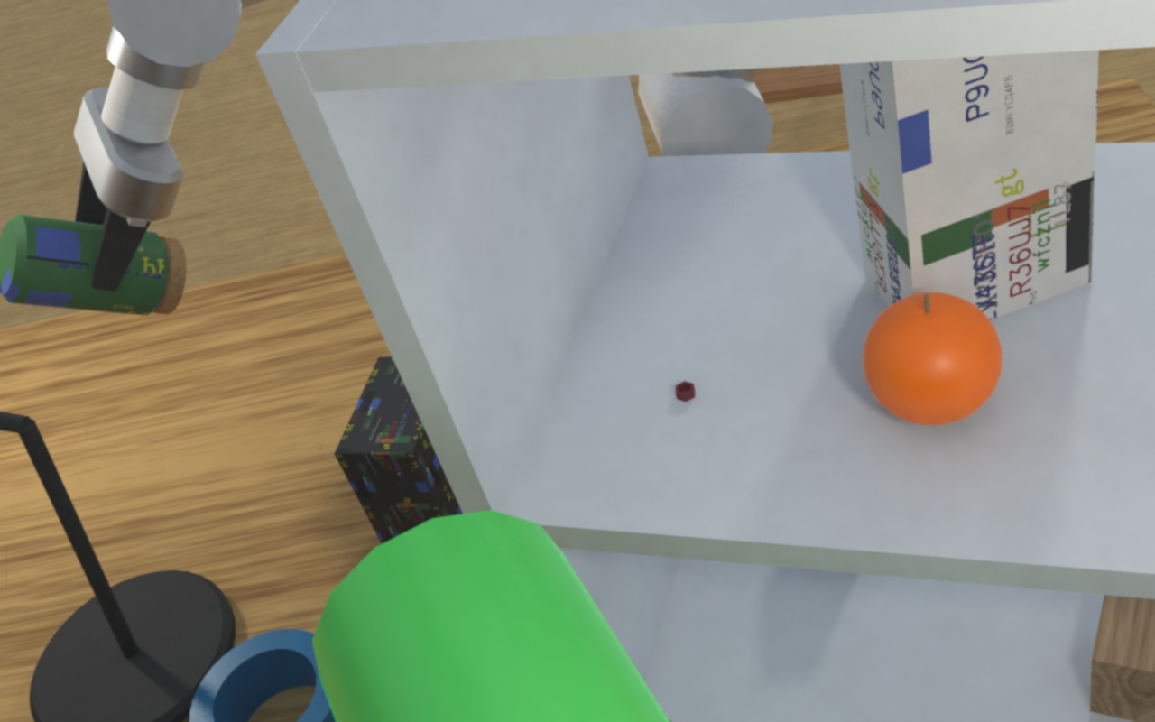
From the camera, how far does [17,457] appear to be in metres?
1.26

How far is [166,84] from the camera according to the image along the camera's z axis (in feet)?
3.13

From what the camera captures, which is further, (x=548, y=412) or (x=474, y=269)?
(x=548, y=412)

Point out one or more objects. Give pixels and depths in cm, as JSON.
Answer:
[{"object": "nut", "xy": [685, 387], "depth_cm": 69.1}]

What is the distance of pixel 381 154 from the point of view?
54.1 cm

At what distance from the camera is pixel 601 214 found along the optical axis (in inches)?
30.82

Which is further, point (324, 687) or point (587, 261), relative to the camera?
point (587, 261)

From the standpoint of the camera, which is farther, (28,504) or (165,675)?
(28,504)

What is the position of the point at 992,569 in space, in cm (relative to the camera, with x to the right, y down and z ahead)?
(18.1, 9.1, 57.4)

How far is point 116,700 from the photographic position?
0.98 m

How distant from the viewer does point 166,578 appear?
3.494 feet

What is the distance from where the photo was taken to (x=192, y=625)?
1021 mm

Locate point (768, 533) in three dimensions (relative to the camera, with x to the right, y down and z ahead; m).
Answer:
(0.089, 0.080, 0.611)

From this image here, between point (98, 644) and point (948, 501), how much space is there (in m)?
0.71

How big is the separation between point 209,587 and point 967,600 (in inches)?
22.78

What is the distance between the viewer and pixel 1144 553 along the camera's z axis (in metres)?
0.56

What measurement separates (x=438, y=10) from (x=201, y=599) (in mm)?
689

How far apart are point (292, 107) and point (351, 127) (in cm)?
2.7
